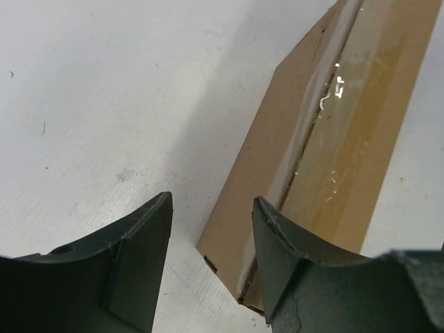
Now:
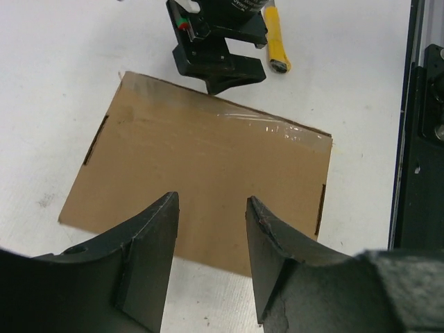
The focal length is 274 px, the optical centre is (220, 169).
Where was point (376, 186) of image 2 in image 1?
[431, 229]
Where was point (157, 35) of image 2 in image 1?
[260, 20]
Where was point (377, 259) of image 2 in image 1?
on the gripper
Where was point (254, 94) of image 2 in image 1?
hidden
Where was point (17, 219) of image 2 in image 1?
[95, 188]
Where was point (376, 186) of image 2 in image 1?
[431, 230]
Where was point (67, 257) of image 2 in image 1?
on the gripper
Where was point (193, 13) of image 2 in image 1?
moved
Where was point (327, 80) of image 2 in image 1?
[413, 110]
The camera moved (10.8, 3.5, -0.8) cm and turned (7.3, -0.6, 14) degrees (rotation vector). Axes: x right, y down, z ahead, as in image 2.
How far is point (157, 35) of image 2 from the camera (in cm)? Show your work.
In image 1: (260, 20)
Lens distortion: small
With the camera's turn undone = (260, 20) rotated by (-7.3, 0.6, -14) degrees = (229, 57)
Shift in x = 229 - 157 = 72 px
Pixels from centre = 229 - 220 = 9 px
Depth = (focal length × move right - pixels from centre × move ahead) / shift = (274 × 10.8 - 9 × (-0.8)) / 72 = (2959.2 - (-7.2)) / 72 = 2966.4 / 72 = 41.2 cm
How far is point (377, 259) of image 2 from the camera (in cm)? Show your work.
In image 1: it moves with the camera, so can't triangulate
Depth by eye ≈ 3.3 cm
